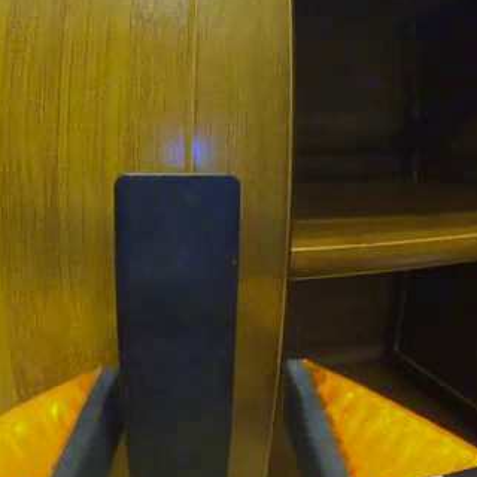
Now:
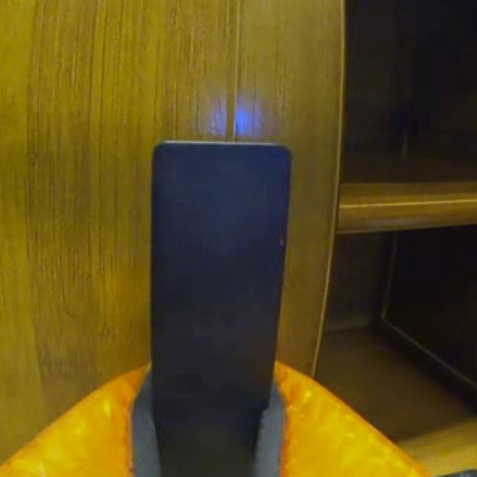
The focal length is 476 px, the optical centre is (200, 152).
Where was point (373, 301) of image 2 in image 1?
[385, 333]
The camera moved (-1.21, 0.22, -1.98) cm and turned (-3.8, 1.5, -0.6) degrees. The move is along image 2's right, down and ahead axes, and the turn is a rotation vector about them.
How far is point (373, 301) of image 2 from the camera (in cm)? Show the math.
Match in image 1: (385, 333)
Lens distortion: too large to triangulate
Depth ~ 58.4 cm
